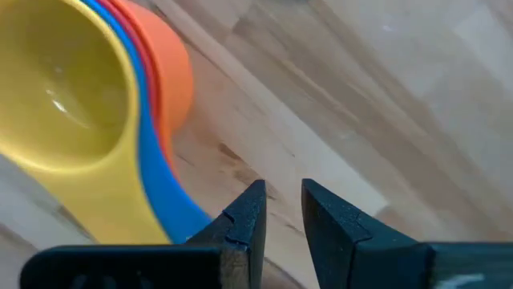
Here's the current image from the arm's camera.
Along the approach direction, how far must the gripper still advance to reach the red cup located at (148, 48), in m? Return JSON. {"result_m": 0.011}
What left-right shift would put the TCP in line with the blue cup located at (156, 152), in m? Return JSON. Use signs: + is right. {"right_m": -0.052}
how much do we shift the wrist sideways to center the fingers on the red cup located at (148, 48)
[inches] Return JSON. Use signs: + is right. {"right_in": -2.1}
